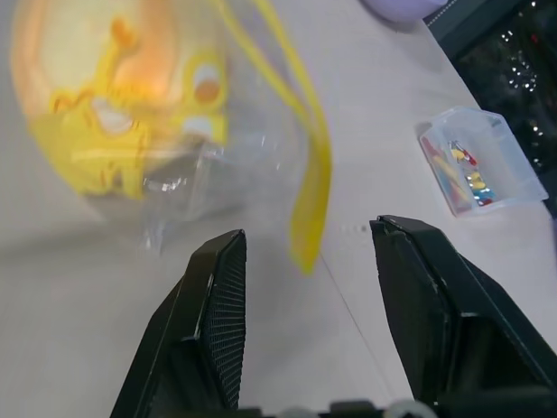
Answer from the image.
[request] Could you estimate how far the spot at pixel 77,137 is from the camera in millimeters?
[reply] about 128 millimeters
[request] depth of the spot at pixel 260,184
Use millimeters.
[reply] about 201 millimeters
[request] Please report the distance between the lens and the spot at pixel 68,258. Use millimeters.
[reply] about 136 millimeters
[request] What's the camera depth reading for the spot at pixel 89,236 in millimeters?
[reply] about 143 millimeters
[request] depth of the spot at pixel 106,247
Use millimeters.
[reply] about 145 millimeters
